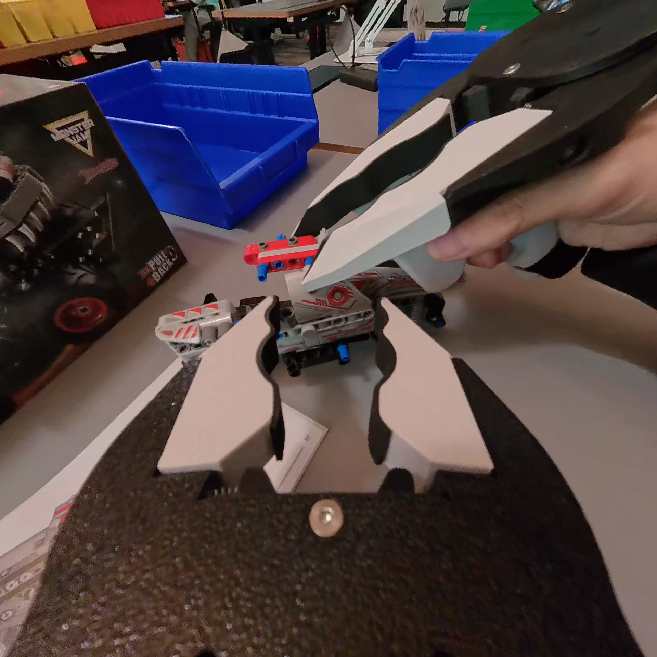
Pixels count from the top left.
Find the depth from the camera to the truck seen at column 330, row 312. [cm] 14.1 cm
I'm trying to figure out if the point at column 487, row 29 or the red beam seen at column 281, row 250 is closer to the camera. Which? the red beam seen at column 281, row 250
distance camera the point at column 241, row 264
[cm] 27.8 cm
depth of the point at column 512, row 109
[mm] 104 mm
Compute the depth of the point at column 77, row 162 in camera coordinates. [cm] 18.0 cm
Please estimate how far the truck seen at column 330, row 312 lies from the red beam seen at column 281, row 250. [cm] 4.1 cm
